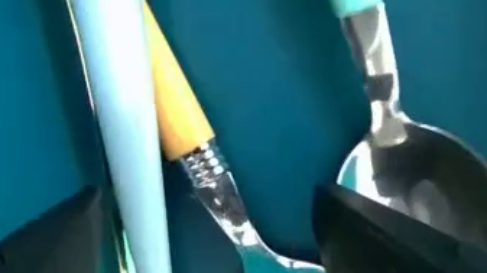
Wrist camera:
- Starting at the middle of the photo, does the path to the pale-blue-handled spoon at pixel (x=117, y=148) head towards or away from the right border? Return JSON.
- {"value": "away from"}
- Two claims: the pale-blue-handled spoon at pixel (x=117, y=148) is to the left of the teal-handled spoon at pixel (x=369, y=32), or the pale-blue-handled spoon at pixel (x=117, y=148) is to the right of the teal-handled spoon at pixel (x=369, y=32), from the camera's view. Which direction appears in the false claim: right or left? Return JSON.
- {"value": "right"}
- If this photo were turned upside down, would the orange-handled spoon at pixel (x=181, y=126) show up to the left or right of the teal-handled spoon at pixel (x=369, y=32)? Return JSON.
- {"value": "right"}
